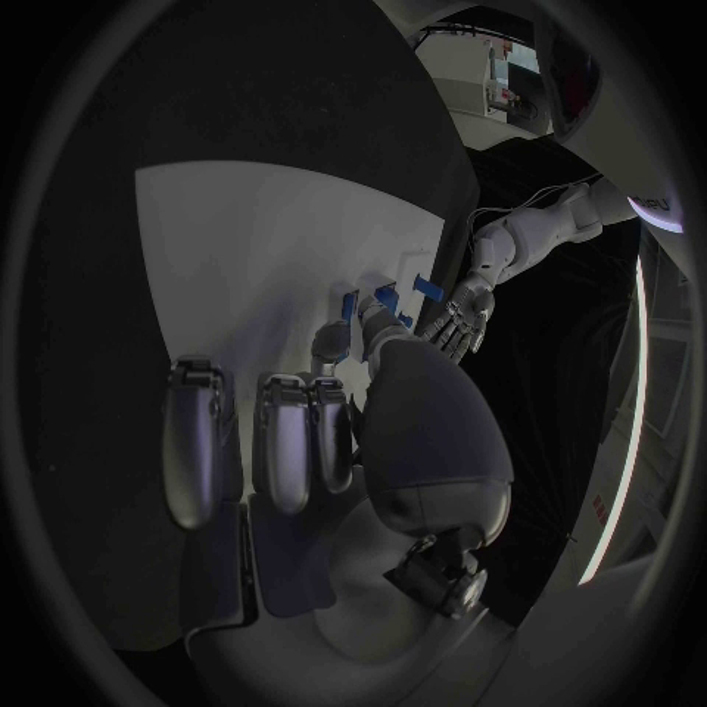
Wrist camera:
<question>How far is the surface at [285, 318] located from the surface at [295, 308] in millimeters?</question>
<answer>10 millimeters.</answer>
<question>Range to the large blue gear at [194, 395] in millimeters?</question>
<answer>I can't see the large blue gear here.</answer>
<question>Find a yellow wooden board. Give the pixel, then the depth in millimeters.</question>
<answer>No yellow wooden board in view, so I can't say.</answer>
